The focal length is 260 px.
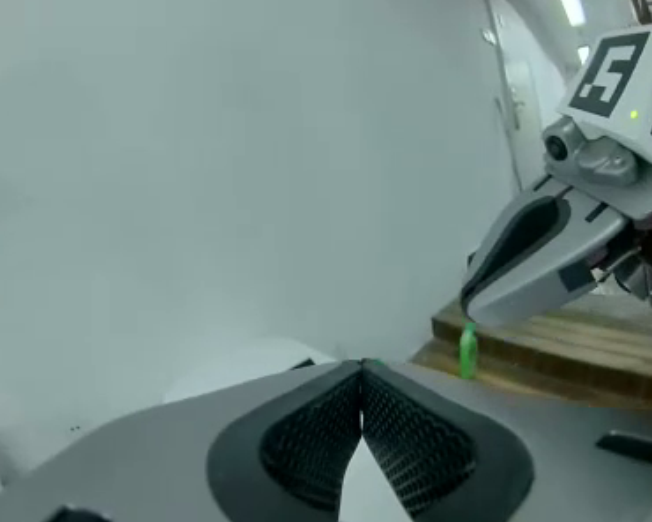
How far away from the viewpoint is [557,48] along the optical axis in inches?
99.99

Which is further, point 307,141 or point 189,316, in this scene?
point 307,141

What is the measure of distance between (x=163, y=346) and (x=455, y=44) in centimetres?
184.1

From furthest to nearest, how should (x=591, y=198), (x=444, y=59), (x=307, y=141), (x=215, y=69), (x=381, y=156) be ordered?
(x=444, y=59), (x=381, y=156), (x=307, y=141), (x=215, y=69), (x=591, y=198)

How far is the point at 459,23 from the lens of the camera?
3.535 ft

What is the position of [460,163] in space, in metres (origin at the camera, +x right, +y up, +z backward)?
(0.686, 0.494, -1.188)

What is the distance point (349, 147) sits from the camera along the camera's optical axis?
2.663 ft

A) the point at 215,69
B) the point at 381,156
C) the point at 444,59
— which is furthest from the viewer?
the point at 444,59

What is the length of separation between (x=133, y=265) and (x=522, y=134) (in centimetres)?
255.8

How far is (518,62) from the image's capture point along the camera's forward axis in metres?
1.592

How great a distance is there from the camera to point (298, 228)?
0.760m

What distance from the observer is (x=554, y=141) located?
0.387 ft

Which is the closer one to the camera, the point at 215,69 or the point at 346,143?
the point at 215,69

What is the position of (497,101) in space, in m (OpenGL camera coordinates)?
(1.164, 1.081, -1.389)

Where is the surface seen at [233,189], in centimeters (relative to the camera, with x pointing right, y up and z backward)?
(-23.5, 17.5, -64.4)

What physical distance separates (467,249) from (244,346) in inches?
46.90

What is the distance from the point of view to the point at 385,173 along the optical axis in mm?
912

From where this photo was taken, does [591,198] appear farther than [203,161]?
No

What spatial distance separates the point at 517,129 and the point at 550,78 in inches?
82.84

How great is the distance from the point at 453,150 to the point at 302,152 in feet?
2.781

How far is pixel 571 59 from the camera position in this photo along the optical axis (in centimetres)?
263.8

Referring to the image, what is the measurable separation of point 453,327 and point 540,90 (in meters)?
2.858

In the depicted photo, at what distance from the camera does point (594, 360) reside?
64.0cm
